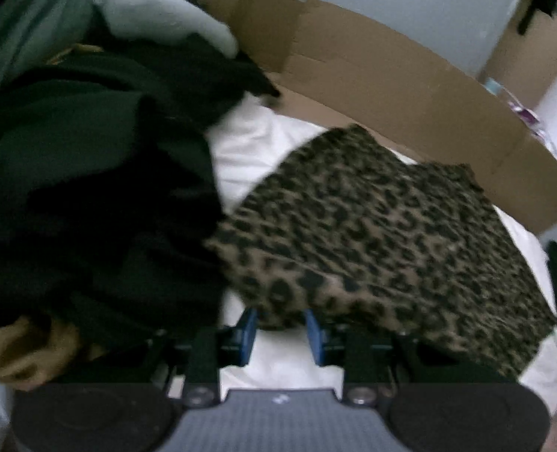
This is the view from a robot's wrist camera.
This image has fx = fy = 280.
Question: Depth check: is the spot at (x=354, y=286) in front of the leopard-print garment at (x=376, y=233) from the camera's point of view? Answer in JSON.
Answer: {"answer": true}

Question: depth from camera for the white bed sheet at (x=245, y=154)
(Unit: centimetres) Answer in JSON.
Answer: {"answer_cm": 32.4}

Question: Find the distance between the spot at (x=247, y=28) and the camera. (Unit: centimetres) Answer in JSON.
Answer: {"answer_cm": 44.9}

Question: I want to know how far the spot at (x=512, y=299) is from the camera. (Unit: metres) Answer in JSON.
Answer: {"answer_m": 0.320}

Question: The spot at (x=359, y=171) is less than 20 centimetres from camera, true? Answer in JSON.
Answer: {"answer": false}

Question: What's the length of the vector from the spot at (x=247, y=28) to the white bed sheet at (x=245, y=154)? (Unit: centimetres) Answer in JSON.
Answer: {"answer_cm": 33.8}

